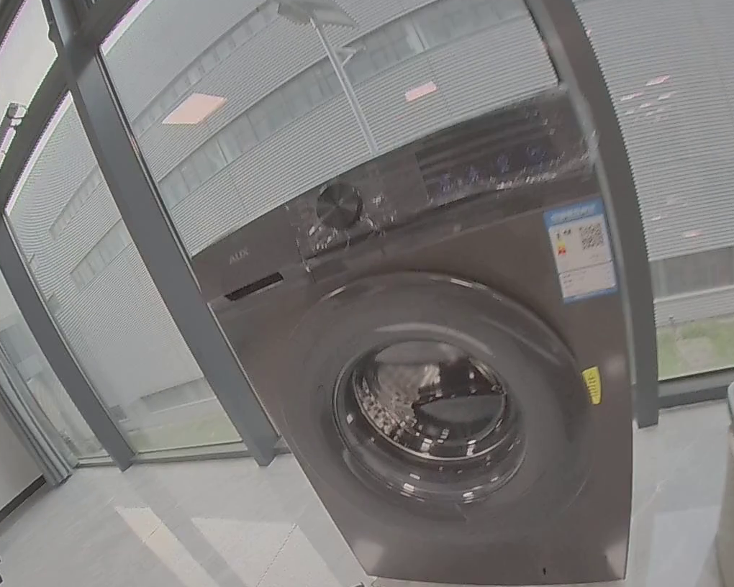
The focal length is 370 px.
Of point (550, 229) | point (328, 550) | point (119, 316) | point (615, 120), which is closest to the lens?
point (550, 229)

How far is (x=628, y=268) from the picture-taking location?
2.658 ft

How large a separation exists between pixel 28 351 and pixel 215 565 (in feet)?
8.171

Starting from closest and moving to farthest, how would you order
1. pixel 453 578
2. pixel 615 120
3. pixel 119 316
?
pixel 453 578 < pixel 615 120 < pixel 119 316

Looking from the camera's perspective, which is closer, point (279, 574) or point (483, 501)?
point (483, 501)

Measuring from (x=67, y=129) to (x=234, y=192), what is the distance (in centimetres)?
107.3

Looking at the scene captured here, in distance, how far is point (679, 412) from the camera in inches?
34.01

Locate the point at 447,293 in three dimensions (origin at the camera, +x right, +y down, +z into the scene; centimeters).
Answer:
(10.0, -0.2, 47.0)

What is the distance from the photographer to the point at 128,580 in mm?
970

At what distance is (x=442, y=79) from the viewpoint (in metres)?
0.978

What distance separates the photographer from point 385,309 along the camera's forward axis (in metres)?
0.506

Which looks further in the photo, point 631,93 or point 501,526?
point 631,93

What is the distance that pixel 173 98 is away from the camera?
1257mm

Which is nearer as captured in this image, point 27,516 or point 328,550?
point 328,550

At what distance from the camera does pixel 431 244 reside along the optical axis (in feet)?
1.489

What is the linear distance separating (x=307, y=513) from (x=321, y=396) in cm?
72.8

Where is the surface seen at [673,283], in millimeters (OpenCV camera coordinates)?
(842, -76, 878)

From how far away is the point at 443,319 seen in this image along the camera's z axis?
1.579 ft

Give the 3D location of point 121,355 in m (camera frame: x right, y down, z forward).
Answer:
(-1.363, 0.284, 1.835)

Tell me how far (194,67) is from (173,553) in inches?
69.45

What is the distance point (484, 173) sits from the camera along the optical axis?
0.405 meters

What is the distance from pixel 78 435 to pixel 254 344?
2931 mm

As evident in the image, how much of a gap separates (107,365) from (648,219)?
8.470 ft
